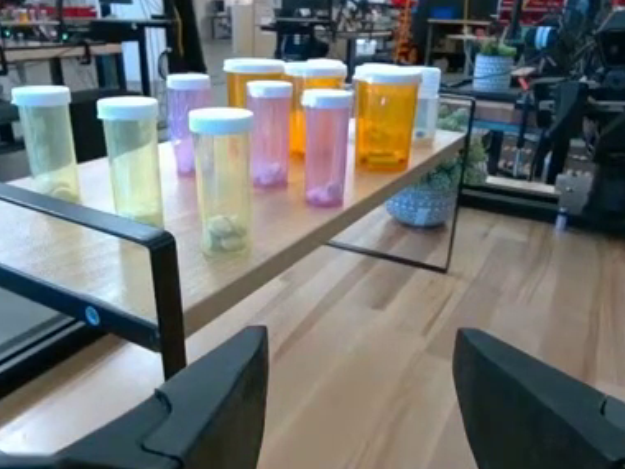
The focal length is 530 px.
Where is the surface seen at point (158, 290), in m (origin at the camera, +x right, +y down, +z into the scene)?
(-0.053, 0.020, 0.185)

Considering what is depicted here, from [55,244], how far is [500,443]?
0.752ft

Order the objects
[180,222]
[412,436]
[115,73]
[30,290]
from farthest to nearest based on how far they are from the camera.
1. [115,73]
2. [412,436]
3. [180,222]
4. [30,290]

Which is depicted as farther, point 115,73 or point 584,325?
point 115,73

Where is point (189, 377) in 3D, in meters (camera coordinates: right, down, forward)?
(-0.018, 0.021, 0.079)

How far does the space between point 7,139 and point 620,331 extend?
3750 millimetres

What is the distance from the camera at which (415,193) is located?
0.639m

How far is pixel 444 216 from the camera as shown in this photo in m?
0.662

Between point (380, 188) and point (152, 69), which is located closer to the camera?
point (380, 188)

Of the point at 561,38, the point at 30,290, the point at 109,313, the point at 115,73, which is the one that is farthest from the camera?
the point at 115,73

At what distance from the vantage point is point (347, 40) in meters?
4.904

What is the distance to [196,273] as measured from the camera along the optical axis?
0.228 metres

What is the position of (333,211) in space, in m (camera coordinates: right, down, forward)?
(0.012, -0.013, 0.305)

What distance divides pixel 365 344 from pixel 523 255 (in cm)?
26.5

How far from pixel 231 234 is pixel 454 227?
1.471 feet

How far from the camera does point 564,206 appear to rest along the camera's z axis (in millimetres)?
686

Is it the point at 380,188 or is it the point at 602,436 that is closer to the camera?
the point at 602,436

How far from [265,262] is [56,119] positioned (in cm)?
13.4

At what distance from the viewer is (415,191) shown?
63.8cm

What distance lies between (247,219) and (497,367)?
0.177 meters

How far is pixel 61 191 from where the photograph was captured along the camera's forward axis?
0.951ft

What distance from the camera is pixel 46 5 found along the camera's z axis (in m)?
3.536

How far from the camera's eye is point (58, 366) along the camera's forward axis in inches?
15.48
